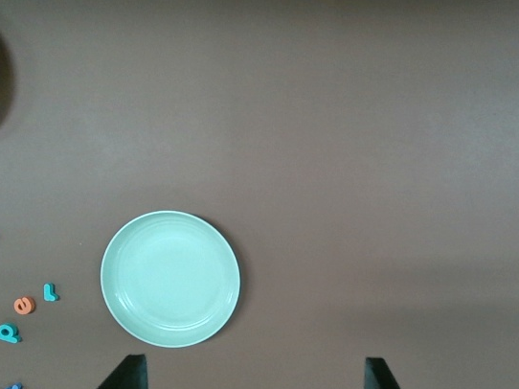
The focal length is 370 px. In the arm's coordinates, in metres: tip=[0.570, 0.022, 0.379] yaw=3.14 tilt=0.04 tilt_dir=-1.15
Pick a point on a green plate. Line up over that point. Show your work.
Green plate: pixel (169, 269)
Going straight down, the gripper lands at: (278, 250)
Error right in the picture ~ -0.160 m
Error up in the picture ~ -0.026 m
Picture right, in the arm's axes = (cos(yaw), sin(yaw)) = (cos(3.14), sin(3.14)) = (-1.000, 0.002)
Picture up, in the arm's axes = (-sin(yaw), cos(yaw)) = (-0.002, -1.000)
Move = error right * picture right + error up * picture up = -0.160 * (-1.000, 0.002) + (-0.026) * (-0.002, -1.000) = (0.160, 0.026) m
Target = tip + move = (0.570, 0.022) + (0.160, 0.026) = (0.730, 0.048) m
Distance to move = sqrt(0.160**2 + 0.026**2) = 0.162 m
Lined up before moving (within 0.02 m)? 0.162 >= 0.02, so no
